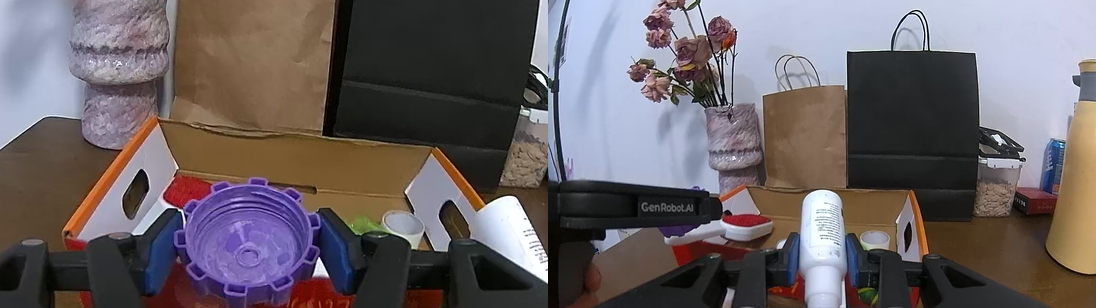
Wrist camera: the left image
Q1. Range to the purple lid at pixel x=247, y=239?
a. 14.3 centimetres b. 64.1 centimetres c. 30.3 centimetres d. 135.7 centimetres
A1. a

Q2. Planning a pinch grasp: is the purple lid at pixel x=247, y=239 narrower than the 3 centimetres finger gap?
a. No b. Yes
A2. a

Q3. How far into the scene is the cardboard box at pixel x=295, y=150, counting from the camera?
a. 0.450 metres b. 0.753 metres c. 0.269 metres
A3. a

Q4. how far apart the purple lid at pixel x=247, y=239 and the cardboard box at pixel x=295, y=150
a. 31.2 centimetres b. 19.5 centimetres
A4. a

